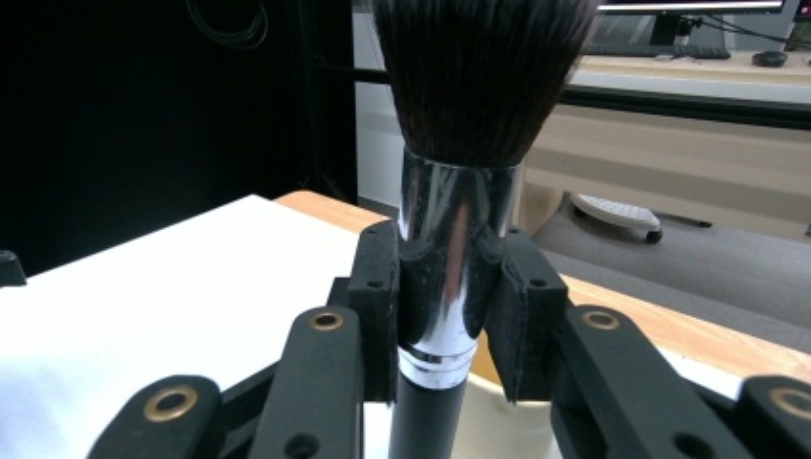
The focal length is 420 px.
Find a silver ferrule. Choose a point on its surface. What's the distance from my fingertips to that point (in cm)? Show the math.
Where the fingertips would meet: at (437, 253), depth ~ 11.2 cm
Silver ferrule: at (458, 197), depth ~ 7.4 cm
Forward = object depth - fingertip depth = 7.4 - 11.2 = -3.8 cm
Right of the fingertips ~ 0.1 cm
Down from the fingertips ~ -1.2 cm
Distance = sqrt(forward**2 + right**2 + down**2) = sqrt((-3.8)**2 + 0.1**2 + (-1.2)**2) = 4.0 cm
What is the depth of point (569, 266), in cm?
157.0
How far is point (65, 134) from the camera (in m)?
1.143
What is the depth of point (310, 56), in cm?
152.0
